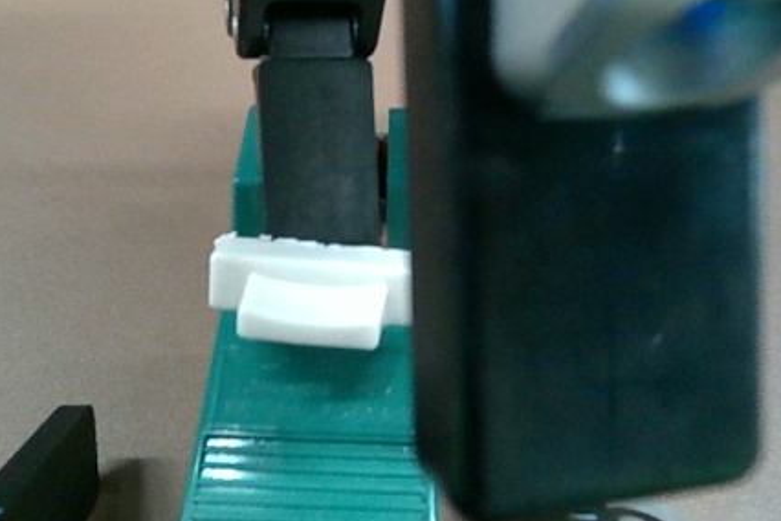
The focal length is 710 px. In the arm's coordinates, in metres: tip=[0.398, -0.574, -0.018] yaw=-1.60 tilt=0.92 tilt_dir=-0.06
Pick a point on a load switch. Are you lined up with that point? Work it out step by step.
Load switch: at (308, 466)
Spot straight below the gripper: (305, 449)
Error right in the picture ≈ 0.002 m
Error up in the picture ≈ -0.023 m
Picture right, in the arm's axes = (cos(yaw), sin(yaw)) = (cos(-1.60), sin(-1.60)) = (-0.029, -1.000)
Picture up, in the arm's axes = (-sin(yaw), cos(yaw)) = (1.000, -0.029)
Move = error right * picture right + error up * picture up = 0.002 * (-0.029, -1.000) + (-0.023) * (1.000, -0.029) = (-0.023, -0.001) m
Target = tip + move = (0.398, -0.574) + (-0.023, -0.001) = (0.375, -0.575) m
Length of the move = sqrt((-0.023)^2 + (-0.001)^2) = 0.023 m
Lined up (within 0.02 m)? 0.023 >= 0.02, so no
